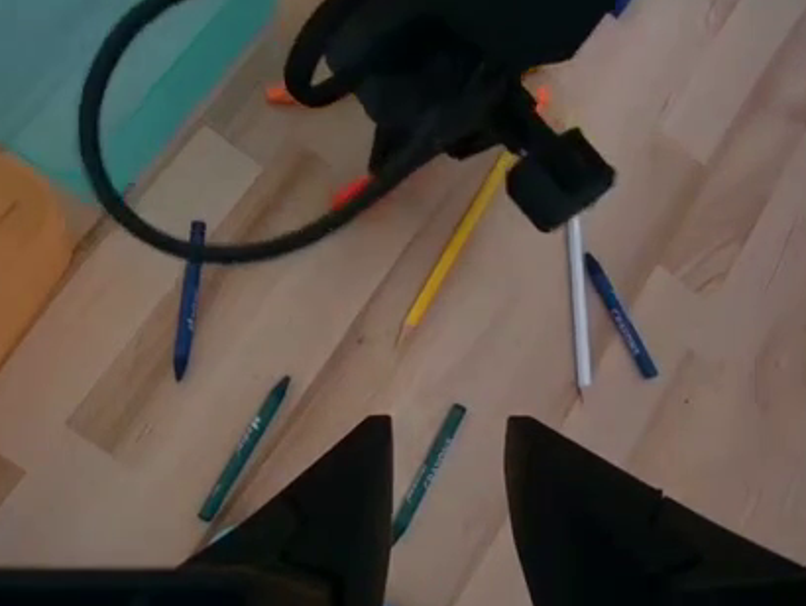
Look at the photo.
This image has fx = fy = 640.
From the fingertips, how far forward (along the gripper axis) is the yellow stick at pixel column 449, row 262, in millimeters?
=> 274mm
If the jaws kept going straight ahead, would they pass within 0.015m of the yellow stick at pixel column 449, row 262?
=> Nope
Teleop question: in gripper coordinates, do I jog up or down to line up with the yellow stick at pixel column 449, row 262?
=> Down
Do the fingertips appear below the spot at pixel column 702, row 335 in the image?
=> Yep
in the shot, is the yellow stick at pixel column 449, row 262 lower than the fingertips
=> Nope
